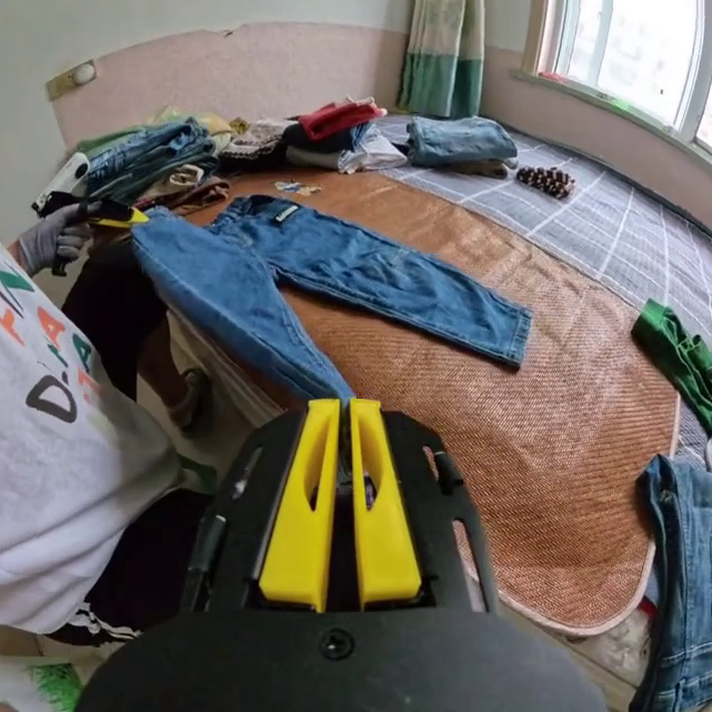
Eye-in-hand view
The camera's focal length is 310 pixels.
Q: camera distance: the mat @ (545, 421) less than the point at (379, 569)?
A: No
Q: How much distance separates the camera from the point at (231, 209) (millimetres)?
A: 636 mm
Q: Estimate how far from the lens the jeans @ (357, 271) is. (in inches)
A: 20.0 in
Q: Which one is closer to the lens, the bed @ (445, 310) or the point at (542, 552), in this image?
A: The point at (542, 552)
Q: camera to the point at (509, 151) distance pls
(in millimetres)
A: 800 mm
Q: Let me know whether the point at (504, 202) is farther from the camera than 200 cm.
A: No
